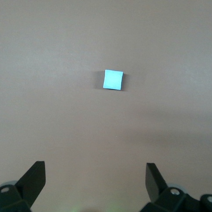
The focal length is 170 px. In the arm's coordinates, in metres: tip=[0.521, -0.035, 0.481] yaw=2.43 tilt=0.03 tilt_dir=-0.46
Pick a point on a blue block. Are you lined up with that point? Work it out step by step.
Blue block: pixel (113, 80)
Going straight down, the gripper lands at: (107, 112)
Offset right in the image ≈ 0.023 m
Offset up in the image ≈ 0.115 m
Image right, in the arm's axes = (cos(yaw), sin(yaw)) = (cos(2.43), sin(2.43)) = (-0.757, 0.653)
Image up, in the arm's axes = (-sin(yaw), cos(yaw)) = (-0.653, -0.757)
Move = offset right × image right + offset up × image up = 0.023 × (-0.757, 0.653) + 0.115 × (-0.653, -0.757) = (-0.093, -0.072) m
New position = tip + move = (0.521, -0.035) + (-0.093, -0.072) = (0.428, -0.107) m
Distance to move = √((-0.093)² + (-0.072)²) = 0.118 m
Lined up (within 0.02 m)? 0.118 ≥ 0.02, so no
